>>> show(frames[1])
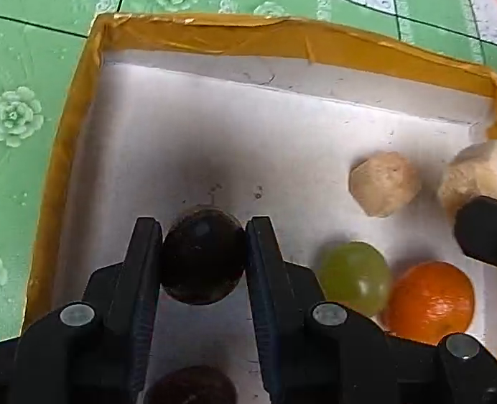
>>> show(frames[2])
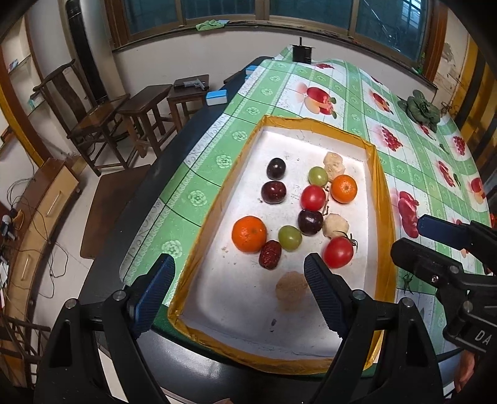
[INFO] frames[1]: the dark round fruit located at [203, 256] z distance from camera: 0.115 meters.
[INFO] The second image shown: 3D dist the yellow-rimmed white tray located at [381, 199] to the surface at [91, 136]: 1.502 meters.
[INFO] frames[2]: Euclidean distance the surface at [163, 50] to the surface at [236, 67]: 0.645 meters.
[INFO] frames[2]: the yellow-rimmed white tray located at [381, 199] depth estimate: 0.195 meters.
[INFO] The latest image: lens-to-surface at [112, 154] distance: 1.402 meters.
